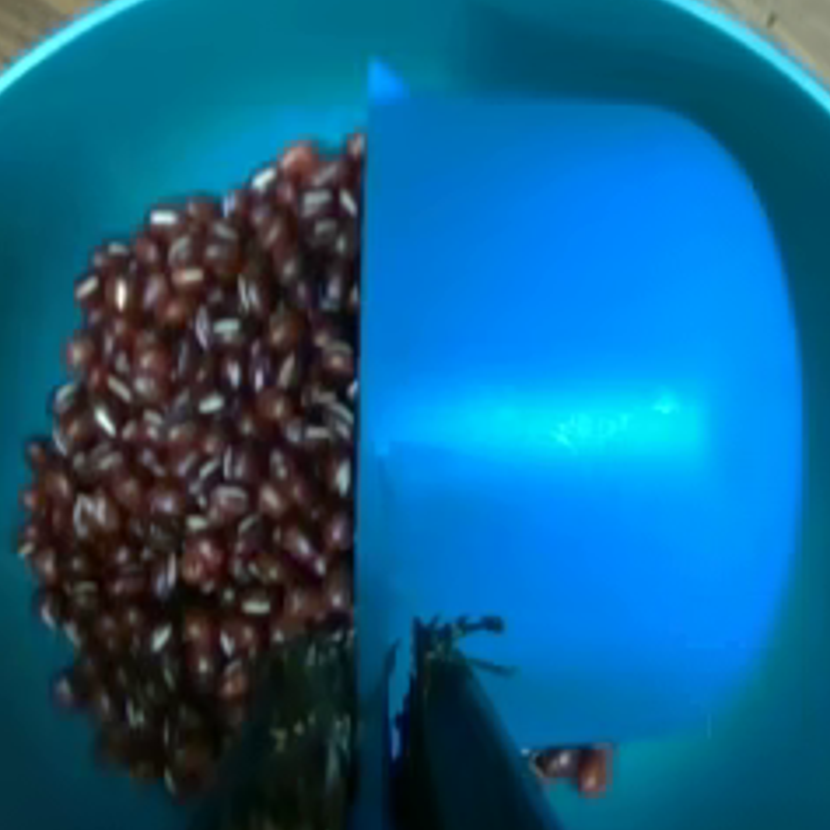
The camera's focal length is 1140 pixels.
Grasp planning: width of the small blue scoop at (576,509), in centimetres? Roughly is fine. 5 centimetres
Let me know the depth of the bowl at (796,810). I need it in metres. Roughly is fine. 0.18 metres
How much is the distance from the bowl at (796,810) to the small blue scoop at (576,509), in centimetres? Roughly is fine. 10 centimetres
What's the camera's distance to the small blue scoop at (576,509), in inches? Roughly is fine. 4 inches
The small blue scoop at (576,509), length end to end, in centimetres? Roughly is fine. 7 centimetres
